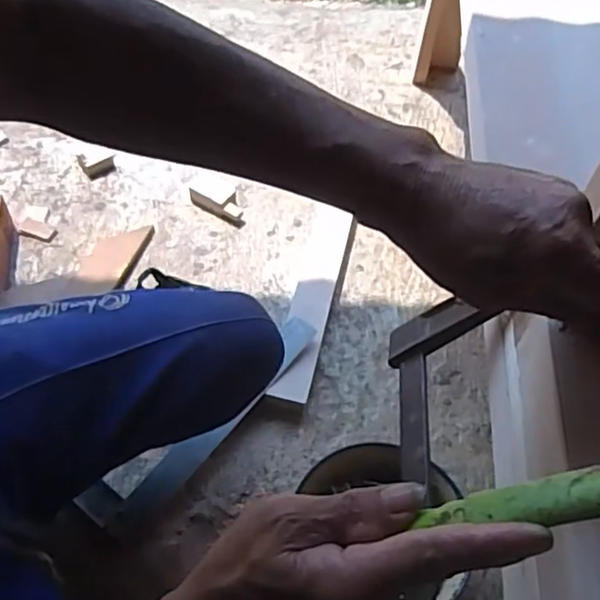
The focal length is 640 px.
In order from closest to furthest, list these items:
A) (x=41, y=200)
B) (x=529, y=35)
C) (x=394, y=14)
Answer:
(x=529, y=35) < (x=41, y=200) < (x=394, y=14)

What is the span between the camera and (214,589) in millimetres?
289

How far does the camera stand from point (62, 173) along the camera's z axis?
1043mm

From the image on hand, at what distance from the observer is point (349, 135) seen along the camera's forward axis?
1.095 feet

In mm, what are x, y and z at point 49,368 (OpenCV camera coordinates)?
(-207, 57, 513)

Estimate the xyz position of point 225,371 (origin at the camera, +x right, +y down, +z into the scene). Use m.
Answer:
(-0.071, 0.069, 0.603)

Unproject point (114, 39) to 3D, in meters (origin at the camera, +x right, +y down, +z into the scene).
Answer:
(-0.091, -0.126, 0.312)

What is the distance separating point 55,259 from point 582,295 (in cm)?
79.6

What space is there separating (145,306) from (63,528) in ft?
1.01

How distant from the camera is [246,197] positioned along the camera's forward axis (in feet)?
3.39

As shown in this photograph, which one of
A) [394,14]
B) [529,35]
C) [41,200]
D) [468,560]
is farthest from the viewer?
[394,14]

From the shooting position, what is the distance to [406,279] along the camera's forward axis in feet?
3.14

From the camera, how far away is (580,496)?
0.26 m

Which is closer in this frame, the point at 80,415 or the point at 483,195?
the point at 483,195

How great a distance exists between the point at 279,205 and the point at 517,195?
726mm

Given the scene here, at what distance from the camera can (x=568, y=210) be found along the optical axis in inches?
12.37

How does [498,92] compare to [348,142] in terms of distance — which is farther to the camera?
[498,92]

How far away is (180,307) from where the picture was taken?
59.8cm

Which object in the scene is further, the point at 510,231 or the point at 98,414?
the point at 98,414

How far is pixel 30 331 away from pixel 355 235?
57.4 centimetres

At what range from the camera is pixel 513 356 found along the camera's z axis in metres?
0.46

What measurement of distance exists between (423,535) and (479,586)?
1.623 feet

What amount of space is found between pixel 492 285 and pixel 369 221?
74mm
